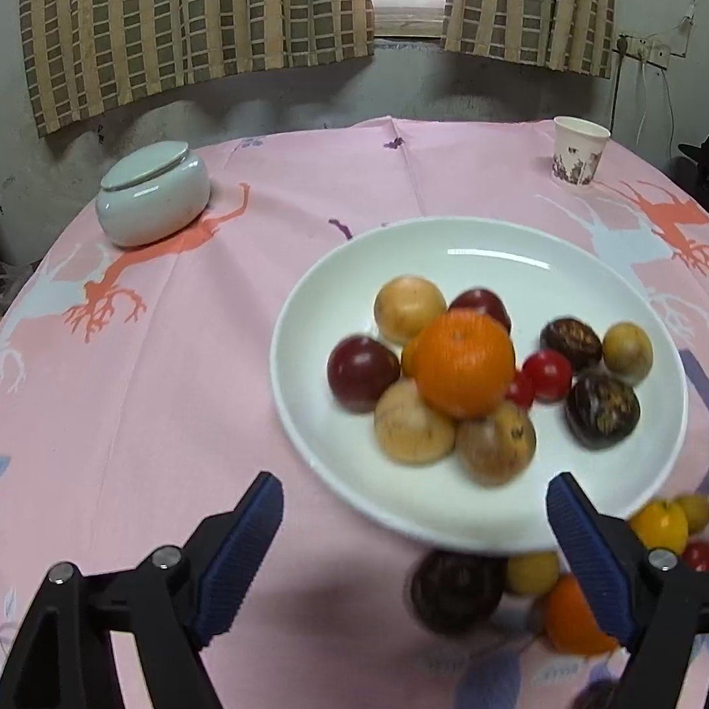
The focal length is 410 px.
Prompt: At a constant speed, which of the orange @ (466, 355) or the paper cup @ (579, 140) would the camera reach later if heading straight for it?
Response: the paper cup

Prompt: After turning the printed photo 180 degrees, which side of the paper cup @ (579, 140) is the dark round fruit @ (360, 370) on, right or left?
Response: right

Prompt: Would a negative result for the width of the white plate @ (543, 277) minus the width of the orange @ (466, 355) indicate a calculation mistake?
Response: yes

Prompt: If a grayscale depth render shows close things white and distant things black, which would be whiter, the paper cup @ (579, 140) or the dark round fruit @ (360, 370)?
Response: the dark round fruit

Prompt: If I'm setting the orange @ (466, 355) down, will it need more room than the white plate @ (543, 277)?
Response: no

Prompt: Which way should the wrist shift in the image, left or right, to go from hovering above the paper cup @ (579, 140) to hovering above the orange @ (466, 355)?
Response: left

